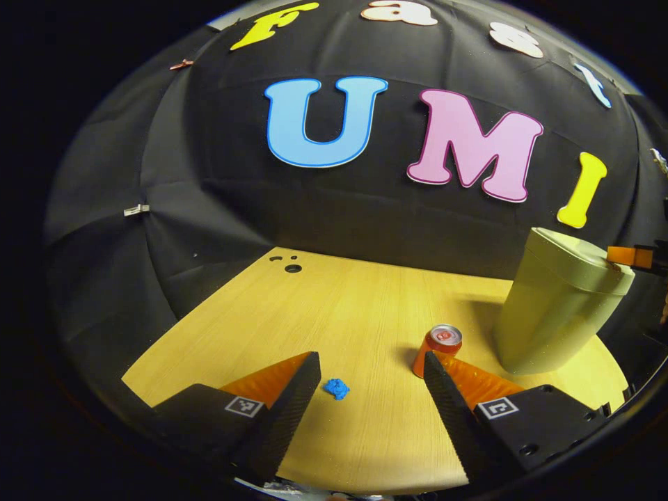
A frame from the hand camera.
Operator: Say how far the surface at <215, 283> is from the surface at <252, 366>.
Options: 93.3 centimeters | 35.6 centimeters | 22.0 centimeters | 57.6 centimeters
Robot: 57.6 centimeters
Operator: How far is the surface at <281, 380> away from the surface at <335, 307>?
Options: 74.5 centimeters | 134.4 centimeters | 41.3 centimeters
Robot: 41.3 centimeters
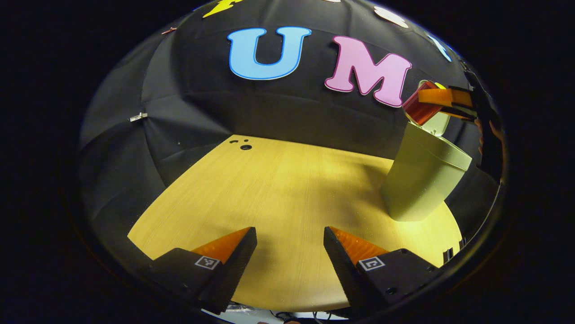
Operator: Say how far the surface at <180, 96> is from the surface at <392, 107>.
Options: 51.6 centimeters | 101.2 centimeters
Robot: 101.2 centimeters
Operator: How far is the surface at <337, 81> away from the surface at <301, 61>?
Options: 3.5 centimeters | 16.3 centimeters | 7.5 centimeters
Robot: 16.3 centimeters
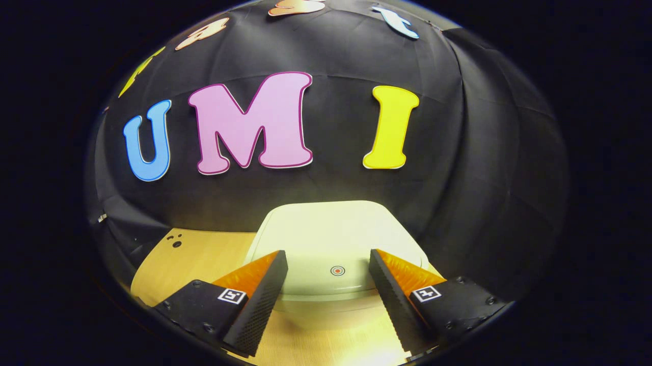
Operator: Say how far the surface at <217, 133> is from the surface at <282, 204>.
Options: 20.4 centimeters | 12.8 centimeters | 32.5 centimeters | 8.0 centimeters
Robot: 32.5 centimeters
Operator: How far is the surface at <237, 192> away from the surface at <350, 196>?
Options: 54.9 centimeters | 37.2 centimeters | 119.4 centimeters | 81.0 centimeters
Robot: 37.2 centimeters
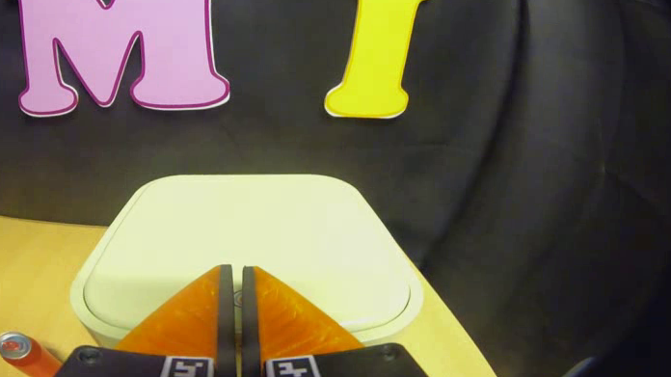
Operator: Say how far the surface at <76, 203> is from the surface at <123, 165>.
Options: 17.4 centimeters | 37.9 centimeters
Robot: 17.4 centimeters
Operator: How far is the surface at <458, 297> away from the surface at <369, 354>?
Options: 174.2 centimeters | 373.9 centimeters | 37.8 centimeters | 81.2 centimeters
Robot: 81.2 centimeters
